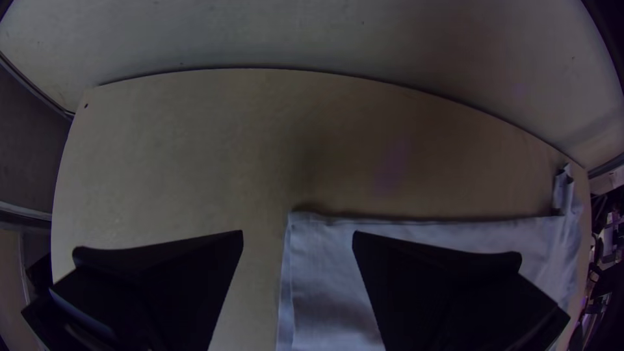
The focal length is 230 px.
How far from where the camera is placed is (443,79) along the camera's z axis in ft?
0.598

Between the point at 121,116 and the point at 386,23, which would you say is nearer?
the point at 386,23

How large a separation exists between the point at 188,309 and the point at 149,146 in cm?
15.7

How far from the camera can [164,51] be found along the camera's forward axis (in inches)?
6.60

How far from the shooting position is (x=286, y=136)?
171 millimetres

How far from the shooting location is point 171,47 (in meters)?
0.166

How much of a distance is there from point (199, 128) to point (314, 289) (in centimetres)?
15.3

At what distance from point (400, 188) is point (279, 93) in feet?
0.415

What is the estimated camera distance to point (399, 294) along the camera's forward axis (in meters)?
0.068

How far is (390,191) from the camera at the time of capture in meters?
0.166

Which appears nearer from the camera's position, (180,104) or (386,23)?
(386,23)

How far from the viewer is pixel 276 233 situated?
15.4 centimetres

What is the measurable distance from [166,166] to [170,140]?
0.023 metres

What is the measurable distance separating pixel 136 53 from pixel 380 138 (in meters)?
0.256

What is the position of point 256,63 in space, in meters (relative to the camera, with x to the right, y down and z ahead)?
(-0.040, -0.112, 0.197)

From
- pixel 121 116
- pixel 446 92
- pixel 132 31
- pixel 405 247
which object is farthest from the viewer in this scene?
pixel 446 92

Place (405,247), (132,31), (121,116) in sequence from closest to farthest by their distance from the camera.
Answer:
(405,247), (132,31), (121,116)

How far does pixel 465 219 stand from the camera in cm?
16.4

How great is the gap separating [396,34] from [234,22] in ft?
0.440

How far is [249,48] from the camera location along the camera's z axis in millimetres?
178

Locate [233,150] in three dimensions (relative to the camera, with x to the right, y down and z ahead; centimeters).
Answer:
(-4.9, -2.1, 16.6)

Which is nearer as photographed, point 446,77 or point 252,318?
point 252,318

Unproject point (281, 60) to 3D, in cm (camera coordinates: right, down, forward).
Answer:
(-1.5, -11.2, 19.2)
